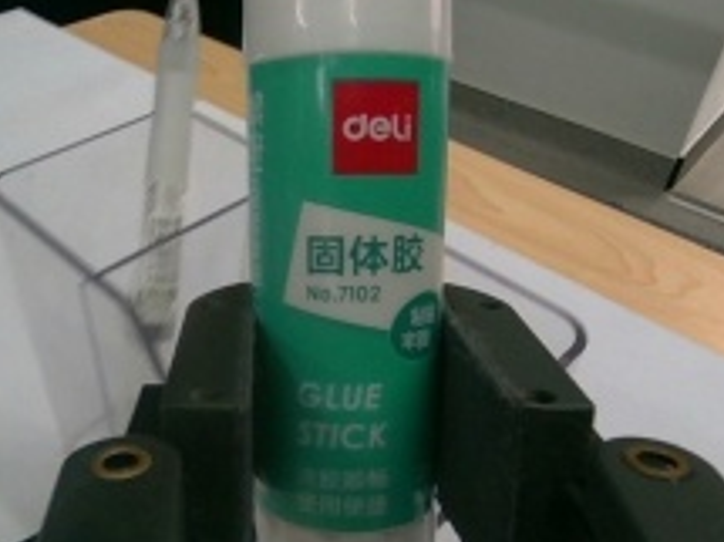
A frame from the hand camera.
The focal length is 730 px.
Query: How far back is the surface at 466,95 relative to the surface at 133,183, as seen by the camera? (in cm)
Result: Approximately 161.0 cm.
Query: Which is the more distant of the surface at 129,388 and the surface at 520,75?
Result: Looks like the surface at 520,75.
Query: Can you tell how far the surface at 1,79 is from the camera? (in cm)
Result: It's 42.5 cm away.
